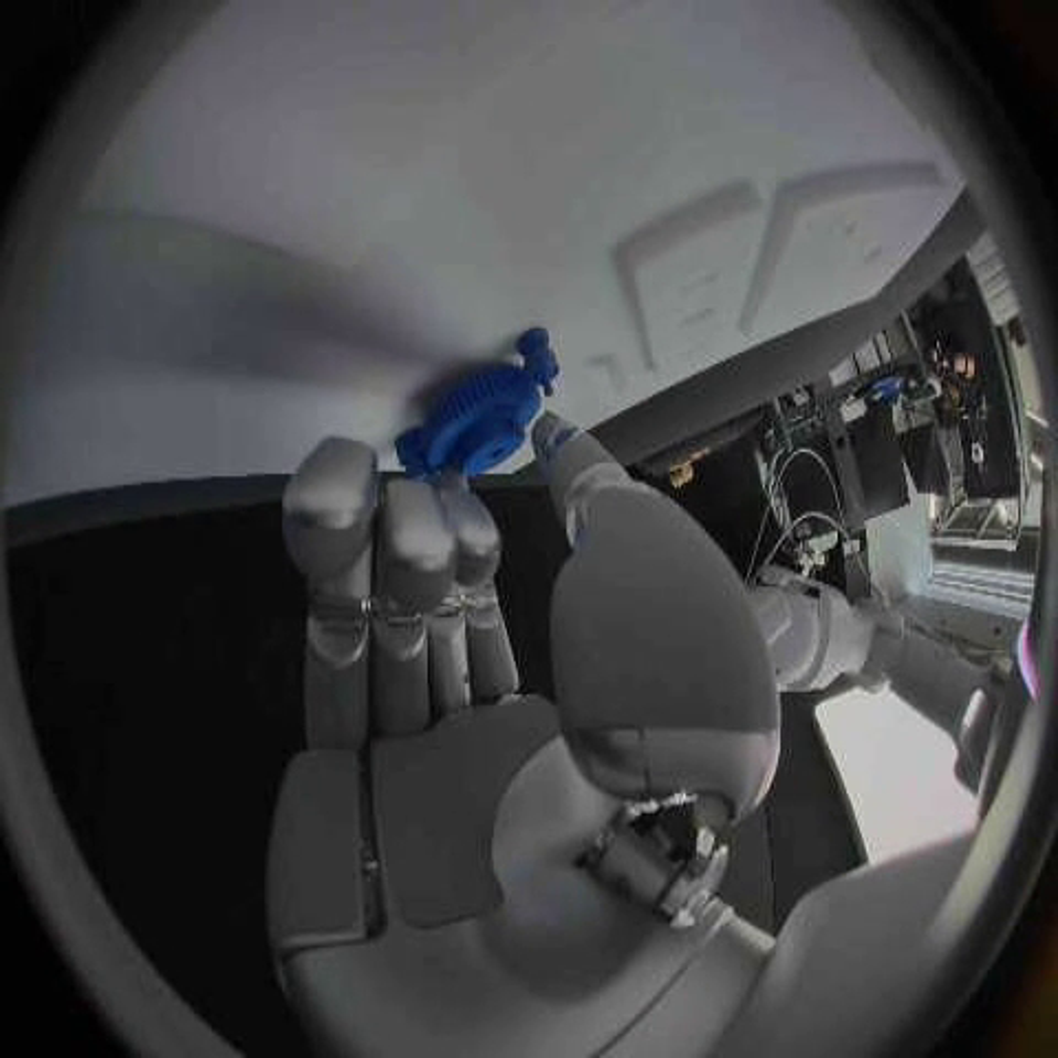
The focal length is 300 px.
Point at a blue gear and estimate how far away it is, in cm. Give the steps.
Pixel: (483, 419)
Opposite edges: (461, 381), (515, 451)
Size in the image = √((515 − 461)² + (451 − 381)²) = 88 px
Physical size ≈ 3.4 cm
Distance from the camera = focal length × physical size / size in the image = 300 × 3.4 / 88 = 11.6 cm
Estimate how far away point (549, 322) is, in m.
0.105
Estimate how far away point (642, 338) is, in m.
0.135
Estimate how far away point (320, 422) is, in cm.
10.3
